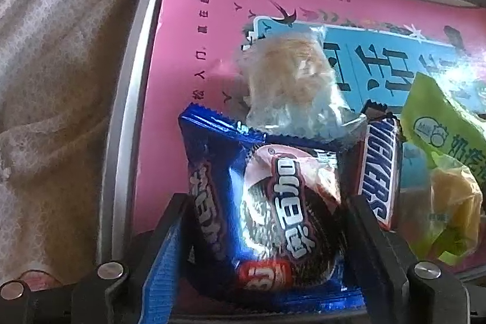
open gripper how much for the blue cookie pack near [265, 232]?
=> around 4.6cm
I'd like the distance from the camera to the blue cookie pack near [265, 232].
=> around 10.1cm
